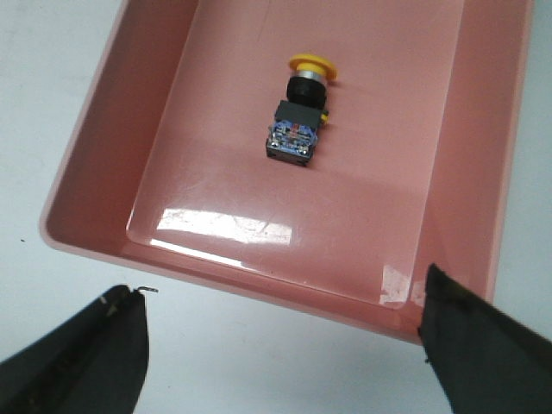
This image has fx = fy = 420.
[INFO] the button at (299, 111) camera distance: 31.0cm
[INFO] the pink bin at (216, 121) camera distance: 33.8cm
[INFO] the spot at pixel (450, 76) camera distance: 34.5cm
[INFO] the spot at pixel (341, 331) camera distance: 31.4cm
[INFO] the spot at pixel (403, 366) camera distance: 31.2cm
